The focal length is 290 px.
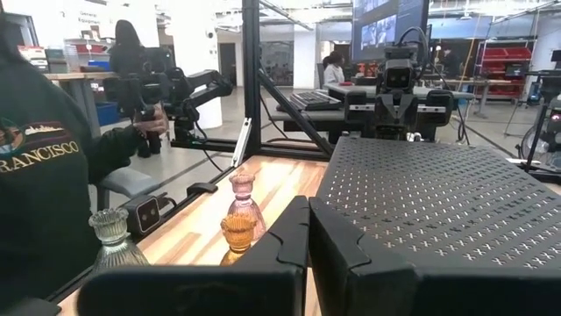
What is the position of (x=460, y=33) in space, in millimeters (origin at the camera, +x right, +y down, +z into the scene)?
(2743, -1917, 4336)

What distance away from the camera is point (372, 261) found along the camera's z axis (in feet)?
0.195

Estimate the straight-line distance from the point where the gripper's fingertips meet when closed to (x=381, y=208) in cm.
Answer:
15.2

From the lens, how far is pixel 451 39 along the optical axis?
14.324 ft

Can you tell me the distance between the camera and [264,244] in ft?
0.223

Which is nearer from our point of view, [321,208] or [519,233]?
[321,208]

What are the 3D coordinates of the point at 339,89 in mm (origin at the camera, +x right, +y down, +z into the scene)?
(274, -328, 1332)

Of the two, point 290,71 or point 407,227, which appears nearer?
point 407,227

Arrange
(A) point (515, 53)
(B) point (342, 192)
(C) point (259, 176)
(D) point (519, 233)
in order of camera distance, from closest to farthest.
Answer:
(D) point (519, 233) → (B) point (342, 192) → (C) point (259, 176) → (A) point (515, 53)

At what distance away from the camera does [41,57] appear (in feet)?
8.517

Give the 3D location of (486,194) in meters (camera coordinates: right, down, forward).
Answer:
(0.190, 0.032, 0.264)

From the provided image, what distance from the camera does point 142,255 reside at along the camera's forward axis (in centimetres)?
35.0

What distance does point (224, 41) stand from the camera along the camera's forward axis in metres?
4.482

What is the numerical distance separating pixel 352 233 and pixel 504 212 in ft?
0.753

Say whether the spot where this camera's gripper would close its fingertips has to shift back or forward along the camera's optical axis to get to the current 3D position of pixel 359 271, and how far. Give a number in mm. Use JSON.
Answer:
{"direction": "back", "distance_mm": 53}

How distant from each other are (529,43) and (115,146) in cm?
572.6

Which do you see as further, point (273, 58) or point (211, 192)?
point (273, 58)

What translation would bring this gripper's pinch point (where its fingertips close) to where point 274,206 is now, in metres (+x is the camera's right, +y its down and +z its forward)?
(-0.021, 0.069, 0.424)

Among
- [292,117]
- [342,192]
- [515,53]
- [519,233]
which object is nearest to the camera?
[519,233]

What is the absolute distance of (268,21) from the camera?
451.4 cm

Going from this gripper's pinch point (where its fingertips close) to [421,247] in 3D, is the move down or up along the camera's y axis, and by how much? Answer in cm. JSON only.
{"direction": "down", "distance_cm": 4.0}

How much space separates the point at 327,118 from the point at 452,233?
0.895m

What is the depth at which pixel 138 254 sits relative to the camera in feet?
1.123

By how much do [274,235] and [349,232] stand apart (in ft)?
0.063

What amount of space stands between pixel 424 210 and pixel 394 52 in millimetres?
402

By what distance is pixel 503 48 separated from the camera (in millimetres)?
4348

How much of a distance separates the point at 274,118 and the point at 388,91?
57.2cm
